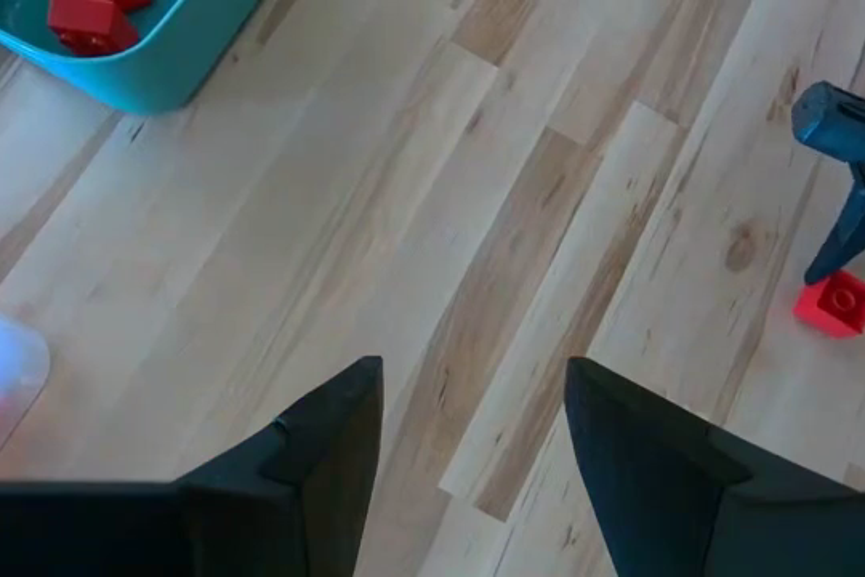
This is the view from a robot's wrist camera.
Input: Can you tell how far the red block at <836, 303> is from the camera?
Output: ~12.4 inches.
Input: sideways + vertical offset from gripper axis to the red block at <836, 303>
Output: 9.3 inches to the right and 2.3 inches down.
